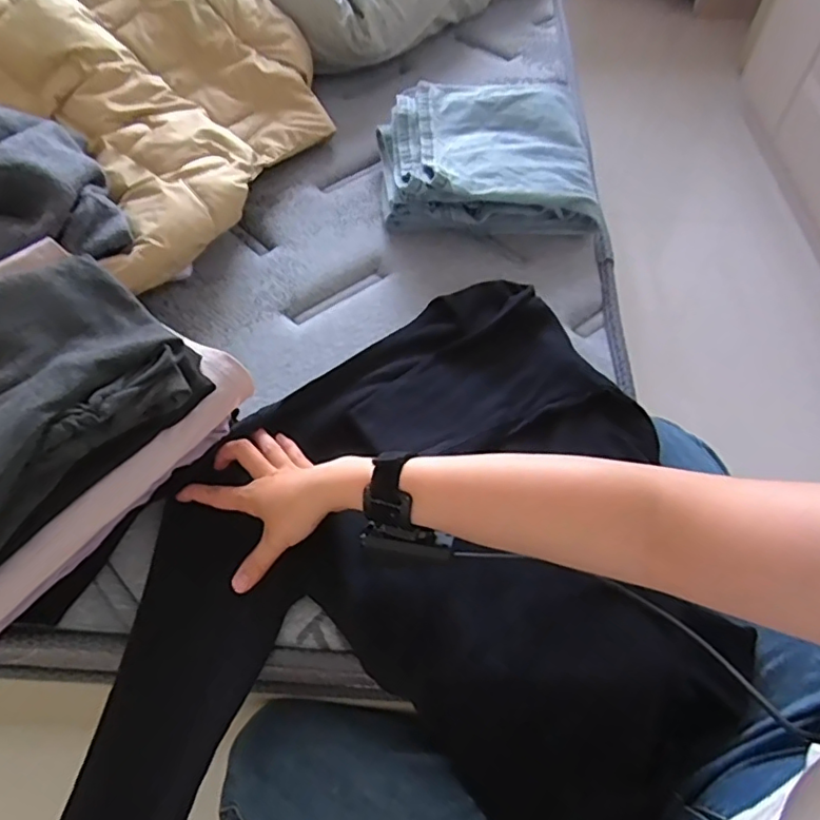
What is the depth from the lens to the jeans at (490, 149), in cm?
74.0
